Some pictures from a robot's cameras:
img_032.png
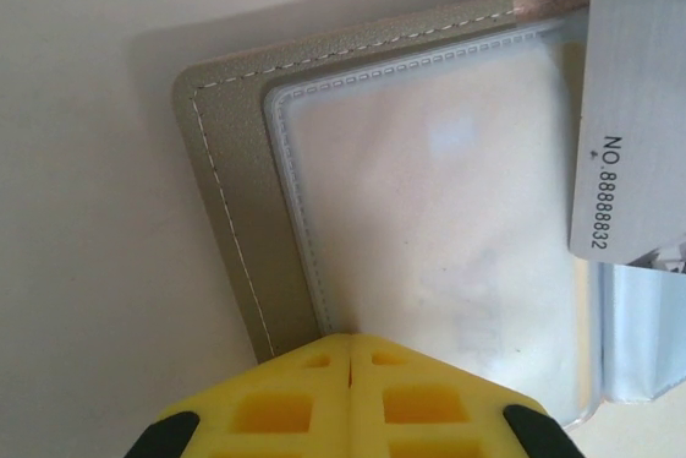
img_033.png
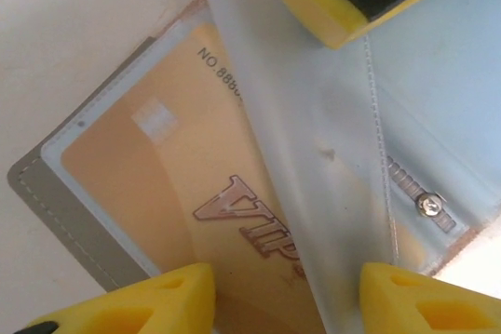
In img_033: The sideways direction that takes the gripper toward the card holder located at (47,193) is left.
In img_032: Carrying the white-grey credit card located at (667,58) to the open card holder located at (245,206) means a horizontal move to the left in the frame.
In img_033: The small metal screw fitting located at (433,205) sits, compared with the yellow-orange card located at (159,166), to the right in the photo.
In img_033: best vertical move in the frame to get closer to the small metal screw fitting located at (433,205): up
